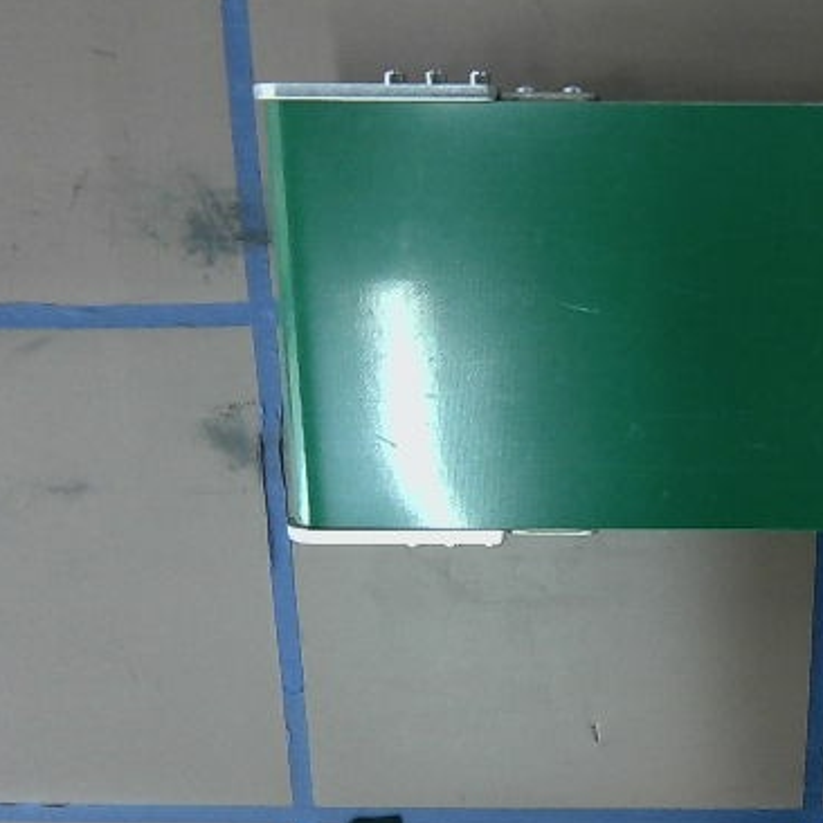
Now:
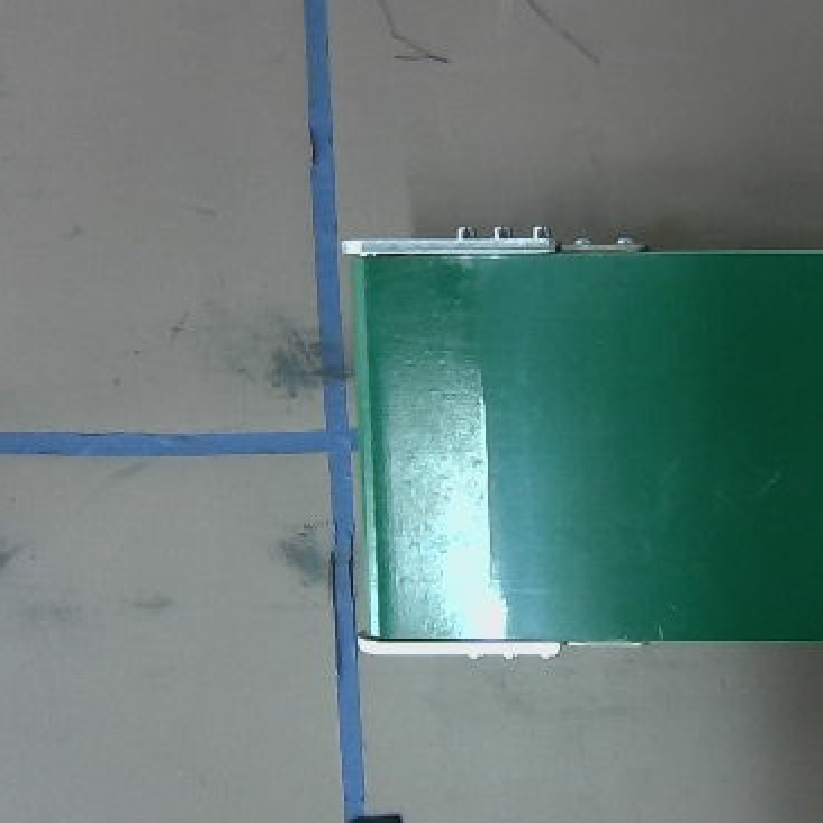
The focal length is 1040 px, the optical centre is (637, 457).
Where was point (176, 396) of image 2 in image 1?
[81, 263]
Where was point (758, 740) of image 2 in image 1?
[713, 629]
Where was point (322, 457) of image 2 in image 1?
[246, 331]
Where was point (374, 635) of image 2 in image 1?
[305, 523]
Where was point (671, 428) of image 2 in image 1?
[623, 301]
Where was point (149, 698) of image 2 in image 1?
[70, 587]
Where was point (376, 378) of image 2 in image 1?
[298, 242]
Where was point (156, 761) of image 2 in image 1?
[81, 652]
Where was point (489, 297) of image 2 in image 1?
[421, 152]
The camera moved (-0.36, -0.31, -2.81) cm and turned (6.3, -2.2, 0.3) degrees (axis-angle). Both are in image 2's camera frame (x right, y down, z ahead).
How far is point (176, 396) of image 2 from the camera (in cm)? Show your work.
Same point in image 1: (81, 263)
Lens distortion: small
Without the rotation = (81, 263) rotated by (-6.3, 2.2, -0.3) degrees = (138, 385)
Shift in x = 138 - 176 = -38 px
Pixels from centre = 138 - 637 = -499 px
Depth = (focal length × move right - pixels from centre × move ahead) / shift = (1040 × (-0.36) - (-499) × (-2.81)) / (-38) = (-374.4 - 1402.19) / (-38) = -1776.59 / (-38) = 46.8 cm
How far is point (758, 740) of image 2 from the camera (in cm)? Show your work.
Same point in image 1: (713, 629)
Lens distortion: small
Without the rotation = (713, 629) rotated by (-6.3, 2.2, -0.3) degrees = (757, 749)
Shift in y = 749 - 740 = 9 px, too small to triangulate
Depth ≈ 48.5 cm
